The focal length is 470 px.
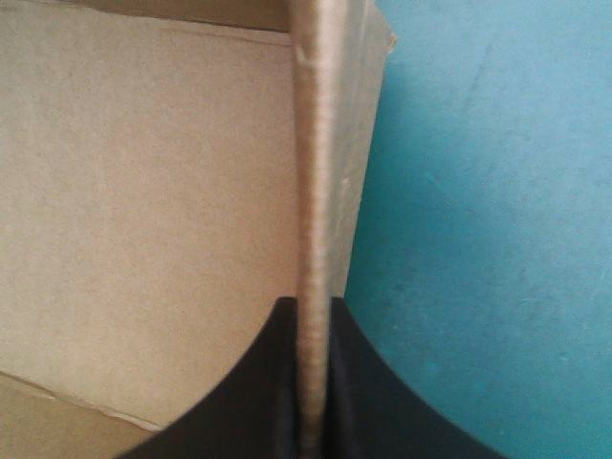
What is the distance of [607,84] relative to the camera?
0.592 feet

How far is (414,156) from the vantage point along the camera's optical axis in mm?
202

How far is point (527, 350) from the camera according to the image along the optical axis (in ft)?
0.66

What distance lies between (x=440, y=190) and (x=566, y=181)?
4.8cm

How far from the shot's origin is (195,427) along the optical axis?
2.59 inches

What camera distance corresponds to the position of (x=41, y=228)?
220 millimetres

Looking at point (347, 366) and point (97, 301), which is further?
point (97, 301)

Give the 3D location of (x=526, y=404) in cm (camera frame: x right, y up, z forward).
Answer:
(9.4, -8.4, 20.3)

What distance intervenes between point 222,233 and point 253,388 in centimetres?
12.4

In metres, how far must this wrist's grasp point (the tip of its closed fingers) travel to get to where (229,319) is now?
0.09

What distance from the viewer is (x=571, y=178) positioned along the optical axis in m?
0.19

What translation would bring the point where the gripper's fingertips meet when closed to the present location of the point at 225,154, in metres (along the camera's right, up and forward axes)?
(-0.034, 0.054, 0.069)

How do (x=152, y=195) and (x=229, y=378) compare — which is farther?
(x=152, y=195)

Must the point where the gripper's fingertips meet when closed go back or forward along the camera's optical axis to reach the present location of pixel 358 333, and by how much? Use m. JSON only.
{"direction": "back", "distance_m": 0.024}

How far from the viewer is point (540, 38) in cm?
18.4

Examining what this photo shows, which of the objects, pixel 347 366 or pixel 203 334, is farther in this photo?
pixel 203 334

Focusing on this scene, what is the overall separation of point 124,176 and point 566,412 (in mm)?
212

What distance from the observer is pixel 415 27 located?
19.5 centimetres

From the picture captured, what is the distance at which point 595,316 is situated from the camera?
192 millimetres

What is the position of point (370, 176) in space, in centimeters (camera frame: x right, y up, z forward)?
(2.9, 1.4, 20.8)

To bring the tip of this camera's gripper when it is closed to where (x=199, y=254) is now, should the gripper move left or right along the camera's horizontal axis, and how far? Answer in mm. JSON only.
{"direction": "left", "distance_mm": 46}

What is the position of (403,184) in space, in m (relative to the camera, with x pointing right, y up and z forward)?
(0.042, 0.010, 0.205)

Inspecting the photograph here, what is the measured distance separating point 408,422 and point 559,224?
15.2 cm

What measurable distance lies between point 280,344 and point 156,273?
0.428 feet

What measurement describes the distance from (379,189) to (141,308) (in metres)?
0.12
